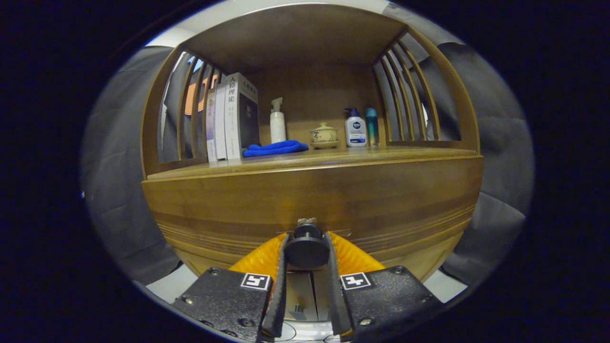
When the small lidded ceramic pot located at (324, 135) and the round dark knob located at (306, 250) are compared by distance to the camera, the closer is the round dark knob.
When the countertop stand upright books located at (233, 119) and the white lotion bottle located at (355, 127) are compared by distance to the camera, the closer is the countertop stand upright books.
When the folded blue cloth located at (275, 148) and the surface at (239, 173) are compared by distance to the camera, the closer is the surface at (239, 173).
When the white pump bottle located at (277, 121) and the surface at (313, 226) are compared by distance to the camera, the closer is the surface at (313, 226).
